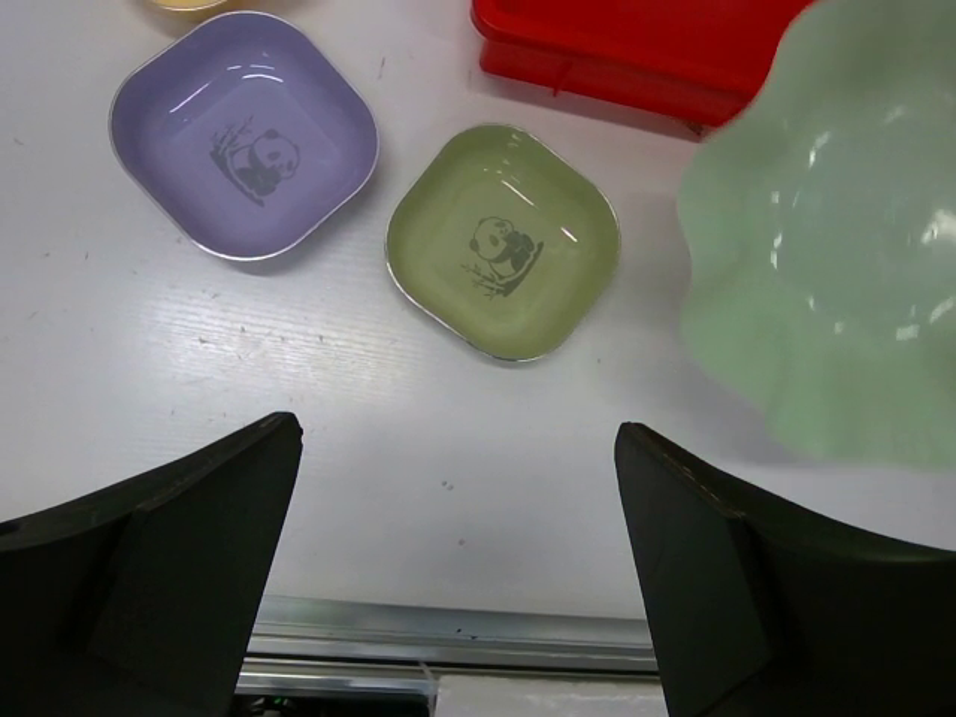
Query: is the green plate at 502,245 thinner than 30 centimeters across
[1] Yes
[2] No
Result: [1]
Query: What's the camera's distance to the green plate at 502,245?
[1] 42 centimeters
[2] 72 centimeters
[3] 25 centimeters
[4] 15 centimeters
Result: [1]
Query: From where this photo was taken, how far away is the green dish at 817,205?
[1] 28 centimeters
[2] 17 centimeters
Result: [1]
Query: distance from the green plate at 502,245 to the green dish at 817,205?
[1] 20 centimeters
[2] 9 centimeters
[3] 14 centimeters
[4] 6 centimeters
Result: [1]
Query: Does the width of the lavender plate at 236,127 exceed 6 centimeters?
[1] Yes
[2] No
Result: [1]
